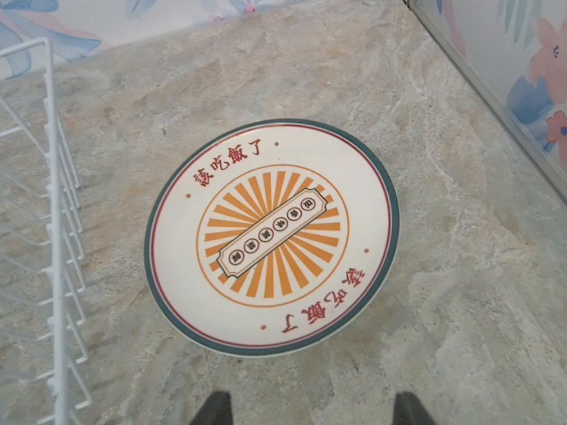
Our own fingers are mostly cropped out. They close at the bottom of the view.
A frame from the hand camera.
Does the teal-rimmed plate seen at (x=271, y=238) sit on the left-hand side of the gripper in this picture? yes
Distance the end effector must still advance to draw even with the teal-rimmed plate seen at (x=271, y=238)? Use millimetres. 167 millimetres
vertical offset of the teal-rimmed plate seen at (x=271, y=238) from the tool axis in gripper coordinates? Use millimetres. 58 millimetres down
